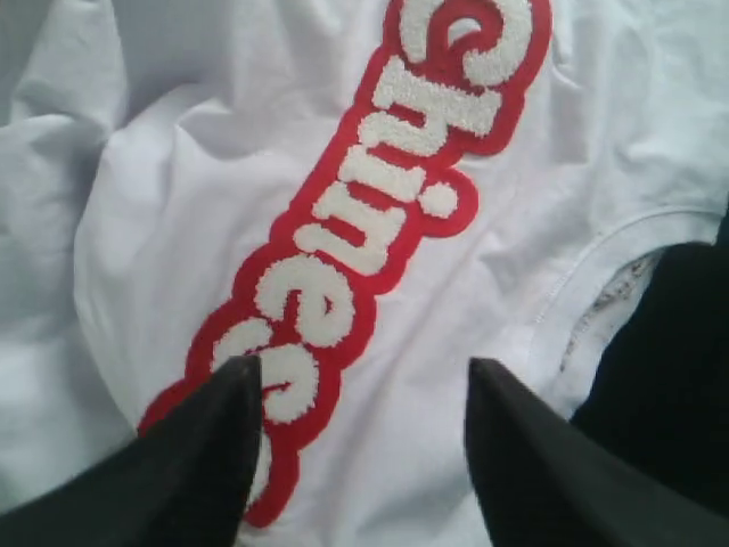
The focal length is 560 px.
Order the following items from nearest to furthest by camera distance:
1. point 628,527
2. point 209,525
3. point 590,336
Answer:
point 628,527 < point 209,525 < point 590,336

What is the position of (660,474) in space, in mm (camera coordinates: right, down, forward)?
(145, 110, 276)

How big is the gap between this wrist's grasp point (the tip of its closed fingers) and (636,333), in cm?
23.0

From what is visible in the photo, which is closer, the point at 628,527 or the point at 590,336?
the point at 628,527

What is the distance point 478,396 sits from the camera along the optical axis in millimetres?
108

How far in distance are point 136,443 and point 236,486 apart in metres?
0.03

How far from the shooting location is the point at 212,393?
3.81 inches

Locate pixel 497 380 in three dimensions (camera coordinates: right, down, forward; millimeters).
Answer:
(25, 24, 104)

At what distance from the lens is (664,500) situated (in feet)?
0.23

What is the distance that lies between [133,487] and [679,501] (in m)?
0.07

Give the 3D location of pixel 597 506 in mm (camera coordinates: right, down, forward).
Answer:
(28, 31, 67)

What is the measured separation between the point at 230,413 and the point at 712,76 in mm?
322

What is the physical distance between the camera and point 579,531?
0.07m

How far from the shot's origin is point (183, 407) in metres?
0.09

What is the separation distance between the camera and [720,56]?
0.30 metres

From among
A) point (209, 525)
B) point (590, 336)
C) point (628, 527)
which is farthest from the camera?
point (590, 336)

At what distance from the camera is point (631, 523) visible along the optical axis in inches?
2.48

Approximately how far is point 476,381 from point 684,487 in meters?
0.22

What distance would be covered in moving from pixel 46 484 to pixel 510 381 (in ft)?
0.93

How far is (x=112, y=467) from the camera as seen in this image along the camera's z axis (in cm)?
7.5

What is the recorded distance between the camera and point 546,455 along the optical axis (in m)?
0.08

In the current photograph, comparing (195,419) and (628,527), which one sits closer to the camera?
(628,527)

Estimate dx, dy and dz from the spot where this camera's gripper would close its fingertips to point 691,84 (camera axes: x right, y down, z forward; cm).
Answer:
(17.7, -12.0, 18.7)

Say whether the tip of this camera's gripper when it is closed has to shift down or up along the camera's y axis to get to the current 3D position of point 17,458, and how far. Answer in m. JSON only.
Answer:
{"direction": "down", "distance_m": 0.079}

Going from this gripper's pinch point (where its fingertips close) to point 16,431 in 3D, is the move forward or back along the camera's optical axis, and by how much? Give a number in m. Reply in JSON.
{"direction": "forward", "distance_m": 0.178}

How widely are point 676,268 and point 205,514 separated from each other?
289 mm
